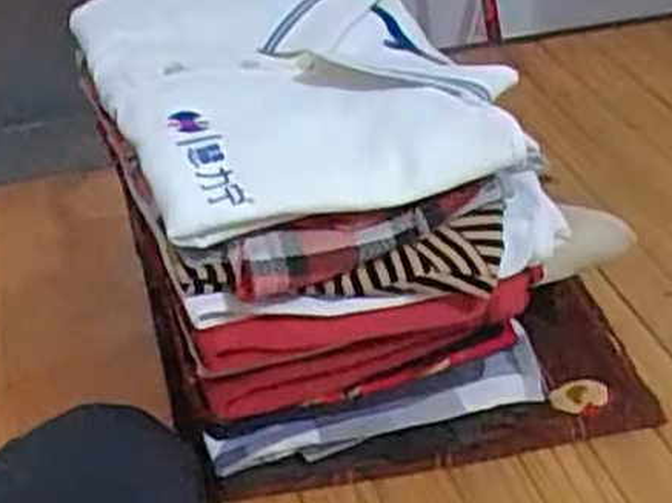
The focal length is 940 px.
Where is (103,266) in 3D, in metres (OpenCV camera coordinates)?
(-0.322, 0.021, 1.300)

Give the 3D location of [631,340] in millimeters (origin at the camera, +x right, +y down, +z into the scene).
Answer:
(226, 68, 726)

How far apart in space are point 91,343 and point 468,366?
0.730 metres

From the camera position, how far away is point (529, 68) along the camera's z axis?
1.016 m

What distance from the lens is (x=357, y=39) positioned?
2.108 ft

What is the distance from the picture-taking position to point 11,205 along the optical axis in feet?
5.080

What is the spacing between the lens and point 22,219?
150.2cm

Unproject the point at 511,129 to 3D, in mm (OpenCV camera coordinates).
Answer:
(98, -68, 528)

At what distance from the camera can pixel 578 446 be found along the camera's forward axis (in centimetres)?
63.5

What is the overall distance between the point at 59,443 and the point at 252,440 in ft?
0.377

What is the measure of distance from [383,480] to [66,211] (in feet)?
3.226

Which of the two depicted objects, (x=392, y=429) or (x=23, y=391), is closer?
(x=392, y=429)

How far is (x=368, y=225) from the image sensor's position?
50.6 cm

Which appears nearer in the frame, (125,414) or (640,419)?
(125,414)

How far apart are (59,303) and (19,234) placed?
230 millimetres

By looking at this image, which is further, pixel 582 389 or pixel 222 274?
pixel 582 389

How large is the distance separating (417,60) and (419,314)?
180 mm

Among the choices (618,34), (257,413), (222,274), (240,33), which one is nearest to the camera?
(222,274)

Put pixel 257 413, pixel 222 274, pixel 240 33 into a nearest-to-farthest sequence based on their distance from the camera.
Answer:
pixel 222 274 < pixel 257 413 < pixel 240 33

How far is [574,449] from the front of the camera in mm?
633

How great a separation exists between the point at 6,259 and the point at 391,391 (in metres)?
0.991

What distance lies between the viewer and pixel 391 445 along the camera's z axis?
595 millimetres

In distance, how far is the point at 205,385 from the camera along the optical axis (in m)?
0.549
